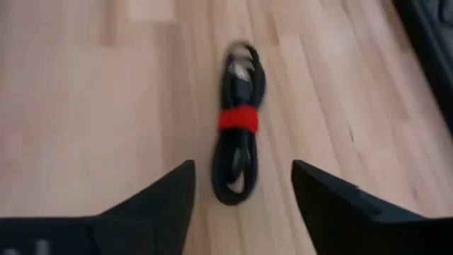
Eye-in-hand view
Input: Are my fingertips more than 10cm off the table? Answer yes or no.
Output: No.
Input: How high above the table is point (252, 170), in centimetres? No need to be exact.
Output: 2cm.
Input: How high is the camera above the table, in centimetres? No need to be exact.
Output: 18cm.
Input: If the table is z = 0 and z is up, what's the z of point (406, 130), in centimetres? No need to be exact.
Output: 0cm.
